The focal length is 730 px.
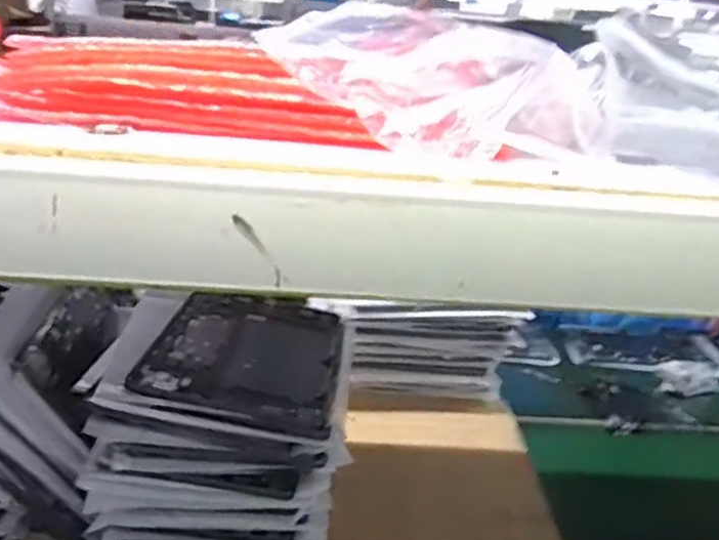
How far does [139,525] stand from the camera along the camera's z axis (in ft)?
2.099

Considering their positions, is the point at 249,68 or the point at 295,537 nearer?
the point at 249,68

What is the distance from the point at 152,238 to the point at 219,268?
0.106 feet

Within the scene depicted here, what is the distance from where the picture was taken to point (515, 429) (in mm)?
976

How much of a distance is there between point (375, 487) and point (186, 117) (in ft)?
1.851

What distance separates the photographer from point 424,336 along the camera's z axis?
104.4 cm

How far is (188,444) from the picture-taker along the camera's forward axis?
0.600 m

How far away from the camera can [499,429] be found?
978mm

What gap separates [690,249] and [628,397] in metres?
0.808

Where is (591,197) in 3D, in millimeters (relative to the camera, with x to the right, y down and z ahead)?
(108, -34, 337)

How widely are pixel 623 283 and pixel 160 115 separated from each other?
10.39 inches

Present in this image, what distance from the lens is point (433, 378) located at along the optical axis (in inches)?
41.57

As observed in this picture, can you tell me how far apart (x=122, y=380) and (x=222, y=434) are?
0.305 ft

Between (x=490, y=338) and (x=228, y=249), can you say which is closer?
(x=228, y=249)

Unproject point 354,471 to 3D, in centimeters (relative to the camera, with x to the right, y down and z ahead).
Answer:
(-0.5, 24.0, 86.4)

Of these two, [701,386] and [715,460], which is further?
[701,386]

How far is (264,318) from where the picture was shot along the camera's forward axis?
2.565 feet

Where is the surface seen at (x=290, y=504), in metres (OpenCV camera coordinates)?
(-0.061, 0.206, 0.641)

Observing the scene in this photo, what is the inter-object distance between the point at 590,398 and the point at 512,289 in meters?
0.829

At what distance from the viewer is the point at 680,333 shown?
1.366 m

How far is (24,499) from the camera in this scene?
0.671m

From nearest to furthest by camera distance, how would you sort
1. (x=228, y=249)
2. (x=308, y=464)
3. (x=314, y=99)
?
(x=228, y=249)
(x=314, y=99)
(x=308, y=464)

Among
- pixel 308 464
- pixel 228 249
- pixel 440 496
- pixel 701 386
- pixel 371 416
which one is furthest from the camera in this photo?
pixel 701 386
